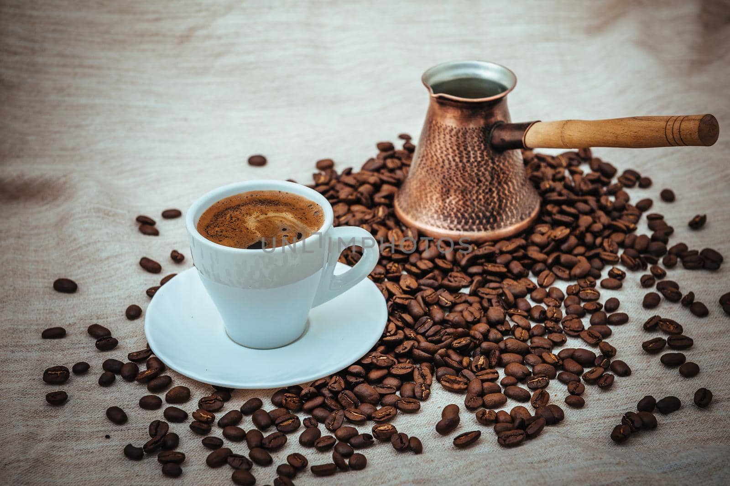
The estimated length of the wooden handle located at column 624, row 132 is 0.10 m.
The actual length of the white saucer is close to 0.12 m.
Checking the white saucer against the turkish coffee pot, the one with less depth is the white saucer.
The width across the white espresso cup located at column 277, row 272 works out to 0.08 m.
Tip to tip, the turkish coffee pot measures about 0.18 m.
